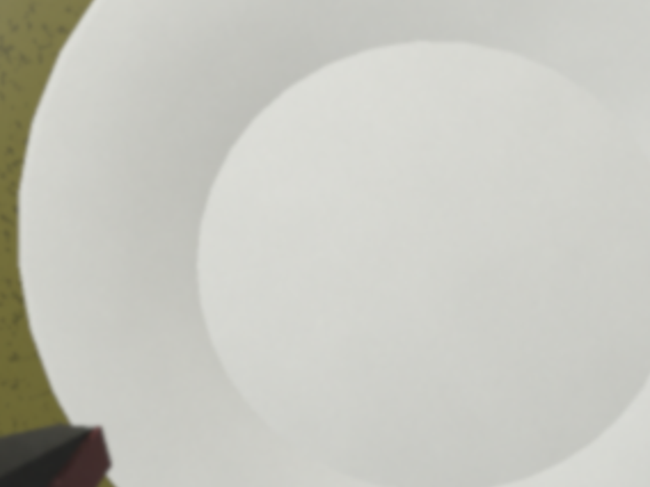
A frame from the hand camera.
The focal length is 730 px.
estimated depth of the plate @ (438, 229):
172 mm
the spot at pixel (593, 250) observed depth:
167 mm
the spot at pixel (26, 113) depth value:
187 mm
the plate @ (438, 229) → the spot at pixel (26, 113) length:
114 mm
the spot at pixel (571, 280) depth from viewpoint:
170 mm
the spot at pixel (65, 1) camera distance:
176 mm
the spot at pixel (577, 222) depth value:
166 mm
